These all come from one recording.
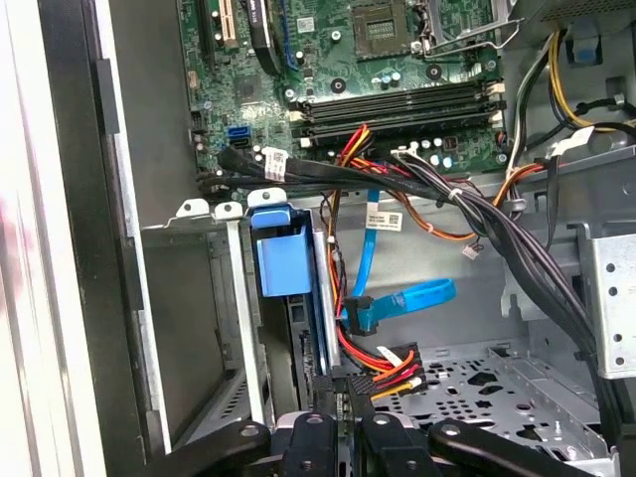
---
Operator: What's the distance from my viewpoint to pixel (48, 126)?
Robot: 34.2 cm
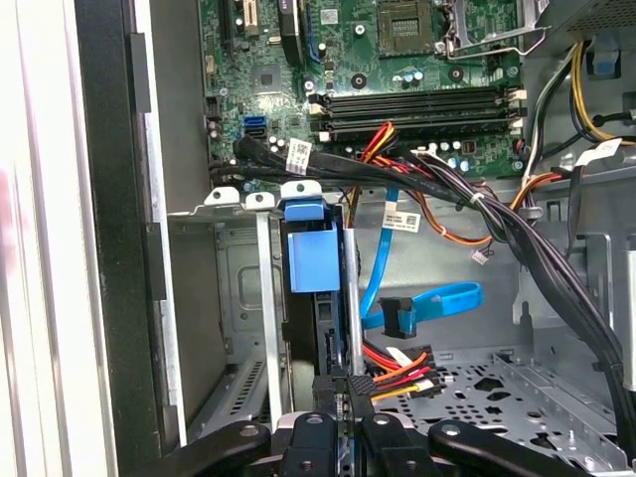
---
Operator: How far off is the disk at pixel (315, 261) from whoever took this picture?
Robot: 17.0 cm
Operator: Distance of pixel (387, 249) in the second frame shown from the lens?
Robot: 27.0 cm
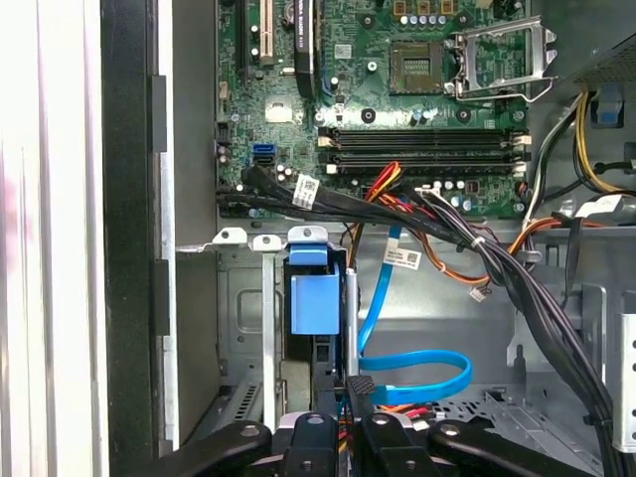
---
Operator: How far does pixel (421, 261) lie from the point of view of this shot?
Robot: 32.9 cm
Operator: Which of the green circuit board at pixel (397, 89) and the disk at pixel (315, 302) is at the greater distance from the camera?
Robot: The green circuit board
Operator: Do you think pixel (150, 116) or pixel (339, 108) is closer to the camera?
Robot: Pixel (150, 116)
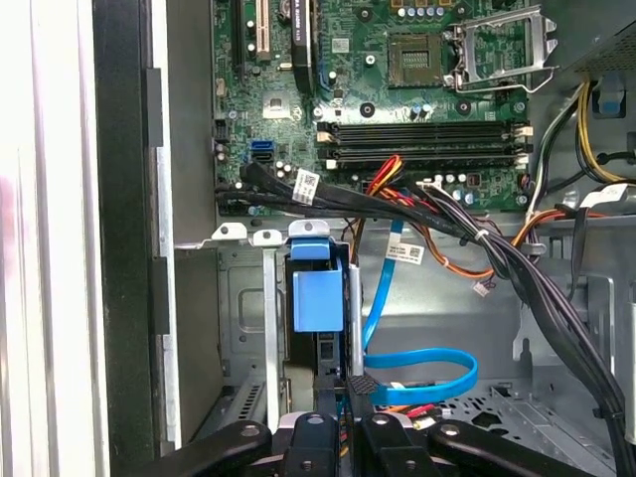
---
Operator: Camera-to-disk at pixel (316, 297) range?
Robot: 16.9 cm
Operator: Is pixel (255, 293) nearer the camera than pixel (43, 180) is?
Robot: No
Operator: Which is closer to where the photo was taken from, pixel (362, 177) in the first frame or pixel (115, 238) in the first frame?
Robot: Pixel (115, 238) in the first frame
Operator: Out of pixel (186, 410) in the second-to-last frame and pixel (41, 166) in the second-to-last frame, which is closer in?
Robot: Pixel (41, 166) in the second-to-last frame
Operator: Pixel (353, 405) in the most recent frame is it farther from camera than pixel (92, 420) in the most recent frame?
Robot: No
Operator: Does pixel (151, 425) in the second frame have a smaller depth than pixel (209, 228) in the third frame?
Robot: Yes
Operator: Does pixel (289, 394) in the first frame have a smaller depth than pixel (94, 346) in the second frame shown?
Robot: Yes
